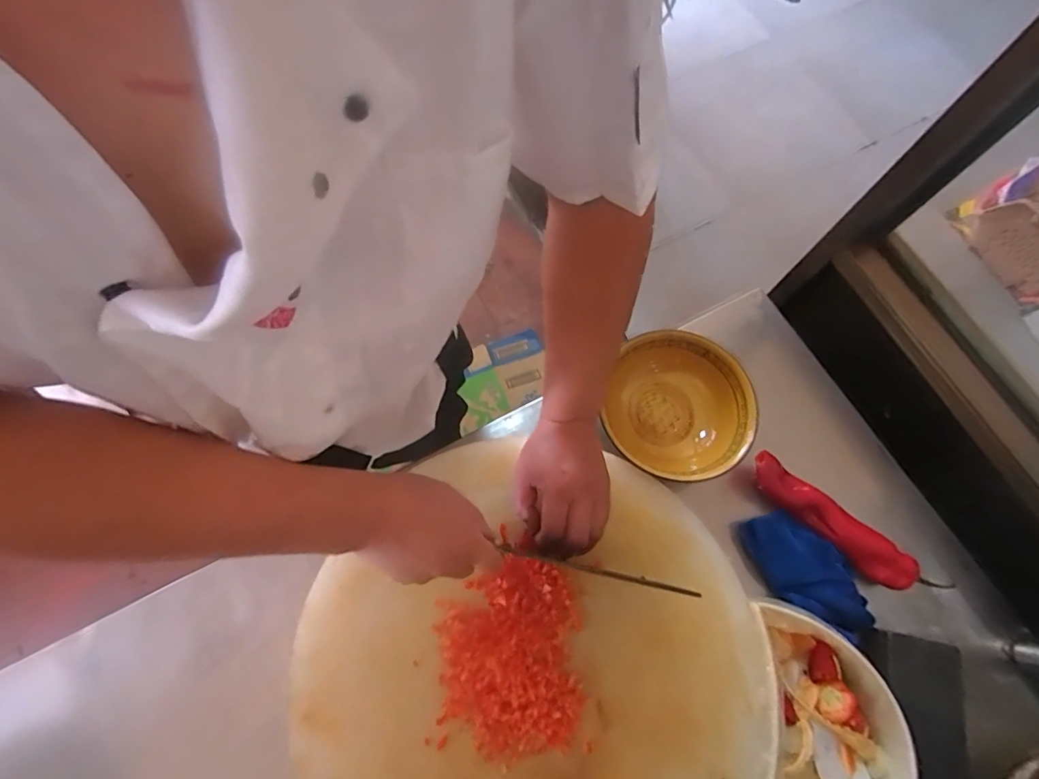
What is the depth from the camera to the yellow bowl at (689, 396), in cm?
60.1
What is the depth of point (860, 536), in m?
0.552
